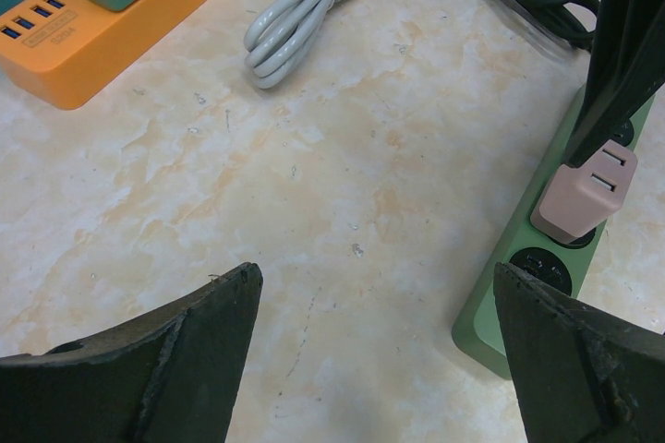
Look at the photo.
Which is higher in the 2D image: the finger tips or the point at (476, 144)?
the point at (476, 144)
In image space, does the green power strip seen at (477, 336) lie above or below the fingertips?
below
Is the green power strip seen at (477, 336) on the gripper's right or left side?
right
